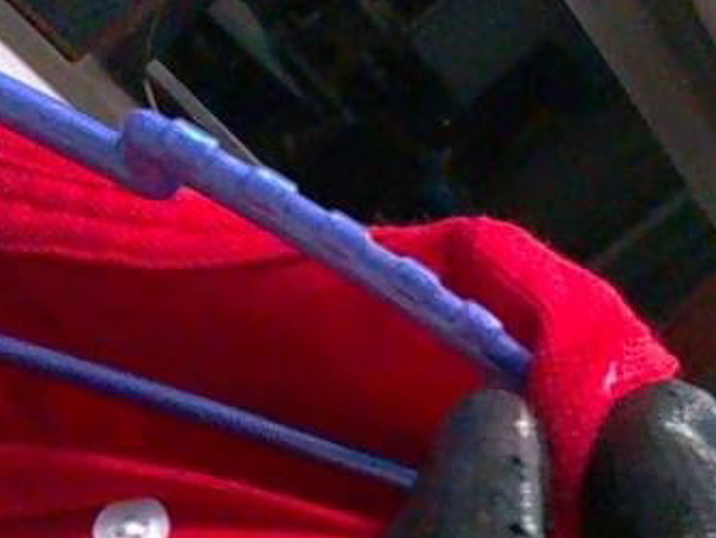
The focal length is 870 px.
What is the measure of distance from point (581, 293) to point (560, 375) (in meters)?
0.014

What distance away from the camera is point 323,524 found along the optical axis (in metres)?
0.113

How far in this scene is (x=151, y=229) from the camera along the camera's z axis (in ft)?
0.420

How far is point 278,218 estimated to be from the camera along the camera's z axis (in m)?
0.100

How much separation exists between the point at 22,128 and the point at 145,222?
0.022 meters

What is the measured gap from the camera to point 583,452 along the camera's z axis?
0.081 m

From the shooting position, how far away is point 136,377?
0.423 ft

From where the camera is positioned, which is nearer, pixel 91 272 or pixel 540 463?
pixel 540 463

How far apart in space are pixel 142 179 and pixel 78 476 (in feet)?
0.148

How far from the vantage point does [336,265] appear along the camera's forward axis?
0.099 meters

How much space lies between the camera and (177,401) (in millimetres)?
125

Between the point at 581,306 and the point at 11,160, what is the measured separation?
0.086 metres

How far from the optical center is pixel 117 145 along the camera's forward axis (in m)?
0.109

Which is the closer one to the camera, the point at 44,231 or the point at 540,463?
the point at 540,463

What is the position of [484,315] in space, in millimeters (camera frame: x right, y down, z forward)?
(14, 5, 98)

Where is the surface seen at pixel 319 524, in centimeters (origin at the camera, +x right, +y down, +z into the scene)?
(-0.5, 3.4, 11.3)

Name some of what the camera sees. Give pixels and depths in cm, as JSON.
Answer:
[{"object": "shirt", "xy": [573, 328], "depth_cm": 9.2}]
